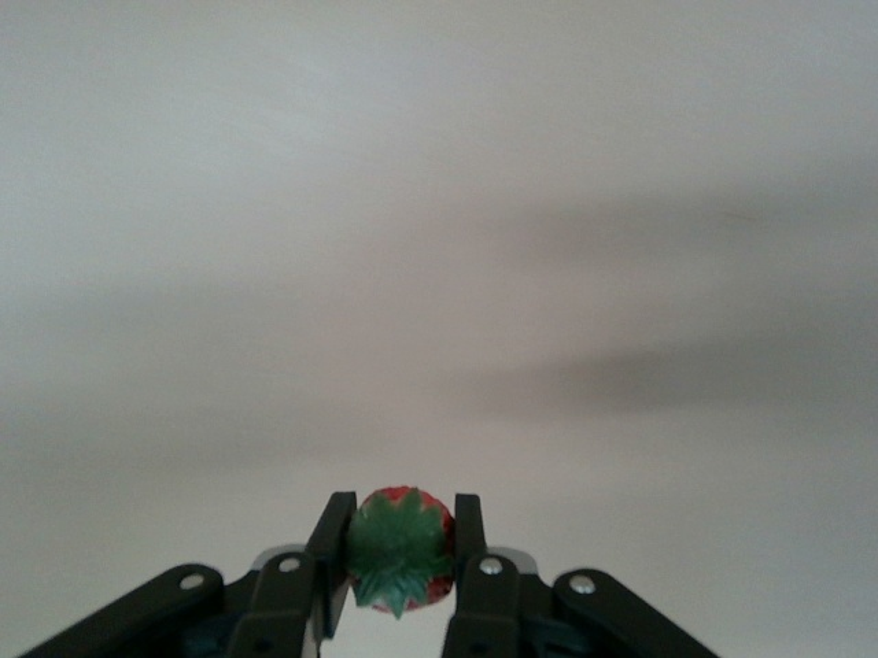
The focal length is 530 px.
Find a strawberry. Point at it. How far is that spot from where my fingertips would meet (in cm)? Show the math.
Where the fingertips would meet: at (407, 524), depth ≈ 16.4 cm
Strawberry: at (401, 533), depth ≈ 13.4 cm
Ahead = object depth - fingertip depth = 13.4 - 16.4 = -3.0 cm
Right of the fingertips ≈ 0.0 cm
Down from the fingertips ≈ -0.8 cm
Straight-line distance = √(ahead² + right² + down²) = √((-3.0)² + 0.0² + (-0.8)²) = 3.1 cm
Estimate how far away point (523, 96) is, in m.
0.25
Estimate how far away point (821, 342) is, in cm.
27.7
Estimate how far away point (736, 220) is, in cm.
26.2
